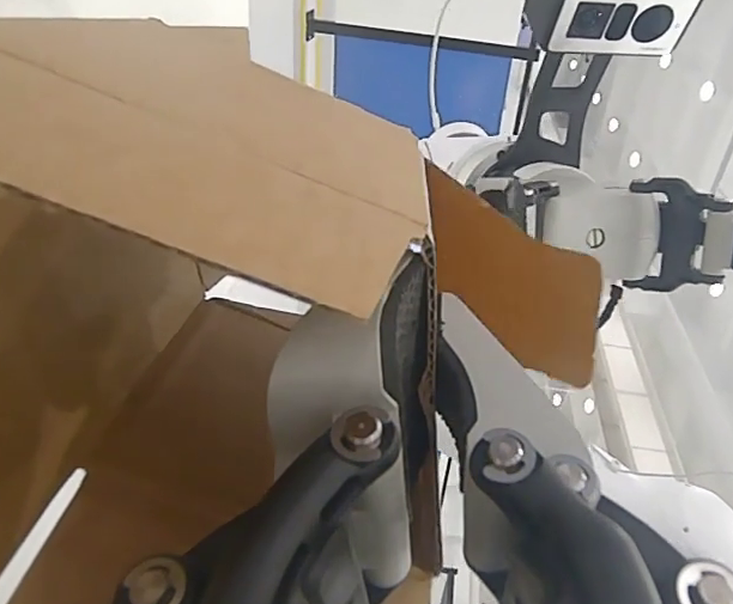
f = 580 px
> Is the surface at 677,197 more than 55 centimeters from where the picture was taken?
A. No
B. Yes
A
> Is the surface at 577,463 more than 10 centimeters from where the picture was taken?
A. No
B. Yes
A
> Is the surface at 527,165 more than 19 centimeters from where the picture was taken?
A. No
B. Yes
B
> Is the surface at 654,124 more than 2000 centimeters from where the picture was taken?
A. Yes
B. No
B
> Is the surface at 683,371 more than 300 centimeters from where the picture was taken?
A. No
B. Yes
B
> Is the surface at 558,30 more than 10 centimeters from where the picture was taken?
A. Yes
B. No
A
